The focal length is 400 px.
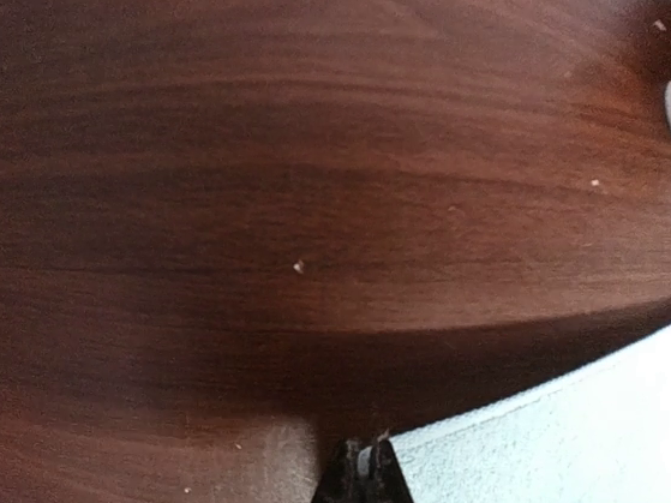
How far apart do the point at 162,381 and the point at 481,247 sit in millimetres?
116

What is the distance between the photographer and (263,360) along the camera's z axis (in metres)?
0.122

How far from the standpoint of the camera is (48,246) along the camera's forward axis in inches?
4.27

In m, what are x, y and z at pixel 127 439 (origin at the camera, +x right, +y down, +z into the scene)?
(-0.069, 0.062, 0.112)

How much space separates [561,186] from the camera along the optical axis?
0.144m

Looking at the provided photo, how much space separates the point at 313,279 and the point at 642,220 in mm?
159

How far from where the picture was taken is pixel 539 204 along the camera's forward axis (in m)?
0.142

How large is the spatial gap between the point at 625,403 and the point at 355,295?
122 millimetres

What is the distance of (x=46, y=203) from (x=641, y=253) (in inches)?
9.66

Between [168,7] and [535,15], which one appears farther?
[535,15]

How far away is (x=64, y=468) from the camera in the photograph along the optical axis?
0.107 meters

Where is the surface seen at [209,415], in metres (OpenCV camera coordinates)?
(-0.041, 0.052, 0.118)

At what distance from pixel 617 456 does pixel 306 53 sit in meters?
0.199

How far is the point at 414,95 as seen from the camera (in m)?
0.132

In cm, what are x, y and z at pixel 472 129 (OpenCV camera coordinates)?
(4.9, -4.5, 13.6)

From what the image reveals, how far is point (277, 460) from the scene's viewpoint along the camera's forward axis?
0.401 ft

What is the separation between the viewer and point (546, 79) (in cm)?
14.4

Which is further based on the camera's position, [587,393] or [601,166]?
[601,166]

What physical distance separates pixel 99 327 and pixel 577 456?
0.173 m

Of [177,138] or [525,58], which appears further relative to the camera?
[525,58]

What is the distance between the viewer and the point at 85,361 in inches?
4.35
